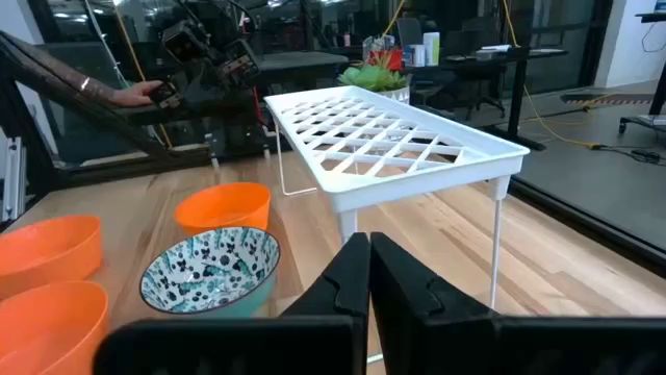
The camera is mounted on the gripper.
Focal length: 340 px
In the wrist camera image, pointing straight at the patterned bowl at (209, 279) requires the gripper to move down.
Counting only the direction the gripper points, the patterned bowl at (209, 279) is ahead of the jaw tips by 190 millimetres.
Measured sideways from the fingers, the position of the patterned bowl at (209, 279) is 141 millimetres left.
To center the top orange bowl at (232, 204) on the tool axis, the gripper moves 163 millimetres left and 136 millimetres down.
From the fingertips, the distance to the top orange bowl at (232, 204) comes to 407 millimetres.
